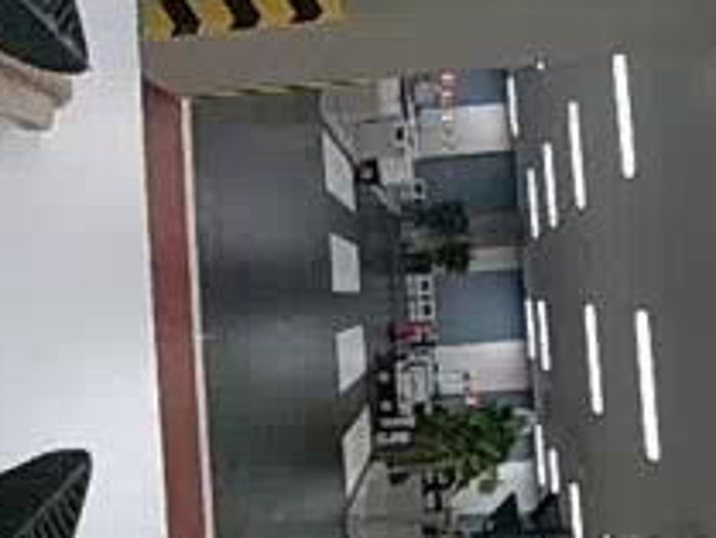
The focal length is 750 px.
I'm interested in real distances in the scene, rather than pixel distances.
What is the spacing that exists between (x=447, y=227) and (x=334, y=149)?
4.01m

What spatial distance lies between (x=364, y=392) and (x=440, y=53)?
5964 mm

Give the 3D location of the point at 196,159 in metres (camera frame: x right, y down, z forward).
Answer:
(-0.734, -0.503, 3.429)

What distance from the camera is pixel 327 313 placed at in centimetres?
643.6

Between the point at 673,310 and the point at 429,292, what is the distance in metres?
5.84

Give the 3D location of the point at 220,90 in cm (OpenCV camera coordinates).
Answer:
(-54.4, -71.1, 297.8)

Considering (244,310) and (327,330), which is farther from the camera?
(327,330)

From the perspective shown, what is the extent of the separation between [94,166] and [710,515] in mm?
5436

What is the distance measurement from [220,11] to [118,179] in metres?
1.80

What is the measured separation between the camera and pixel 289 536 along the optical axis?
4.61 m

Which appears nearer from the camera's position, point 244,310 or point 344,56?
point 344,56

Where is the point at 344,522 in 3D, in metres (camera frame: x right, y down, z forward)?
(-0.111, 2.164, 6.386)

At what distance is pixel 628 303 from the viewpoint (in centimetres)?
691.4

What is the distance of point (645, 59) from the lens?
5693 millimetres

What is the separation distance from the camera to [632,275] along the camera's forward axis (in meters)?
6.73

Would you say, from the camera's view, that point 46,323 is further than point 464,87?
No

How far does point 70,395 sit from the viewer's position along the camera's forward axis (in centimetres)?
52.6

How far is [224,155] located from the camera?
3.83m

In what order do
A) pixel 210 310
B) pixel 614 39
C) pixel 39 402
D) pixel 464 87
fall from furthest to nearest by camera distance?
1. pixel 464 87
2. pixel 210 310
3. pixel 614 39
4. pixel 39 402

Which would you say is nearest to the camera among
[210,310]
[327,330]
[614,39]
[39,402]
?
[39,402]

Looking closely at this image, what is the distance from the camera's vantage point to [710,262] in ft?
15.17

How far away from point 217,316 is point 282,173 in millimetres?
1799

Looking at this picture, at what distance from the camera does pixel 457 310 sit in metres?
11.11
